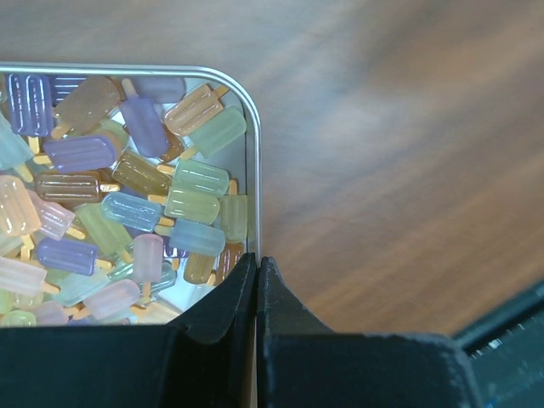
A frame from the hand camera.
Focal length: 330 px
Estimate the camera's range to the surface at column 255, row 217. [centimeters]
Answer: approximately 17.1 cm
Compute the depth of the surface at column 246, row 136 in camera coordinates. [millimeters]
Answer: approximately 162 mm
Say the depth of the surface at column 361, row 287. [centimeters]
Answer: approximately 21.8 cm
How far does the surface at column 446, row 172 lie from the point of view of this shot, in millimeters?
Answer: approximately 201 mm
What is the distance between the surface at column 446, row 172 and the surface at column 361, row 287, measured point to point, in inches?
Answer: approximately 3.5 in
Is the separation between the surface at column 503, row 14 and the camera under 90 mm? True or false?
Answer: false
